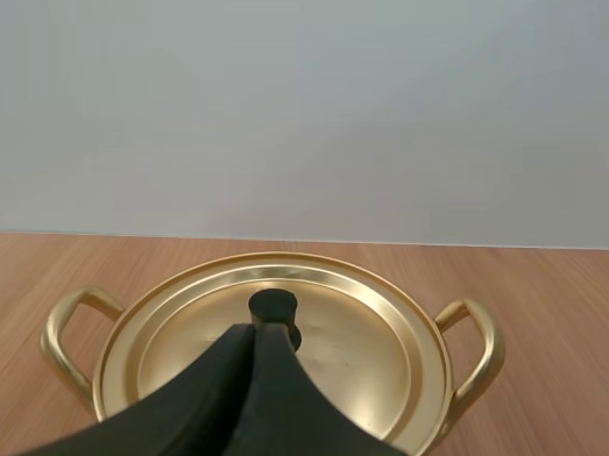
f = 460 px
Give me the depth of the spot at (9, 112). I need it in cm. 39.5
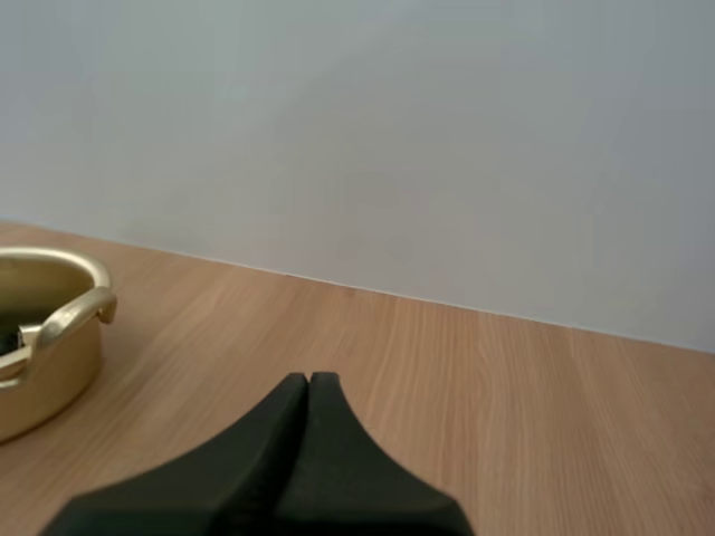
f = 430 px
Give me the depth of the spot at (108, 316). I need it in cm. 27.3
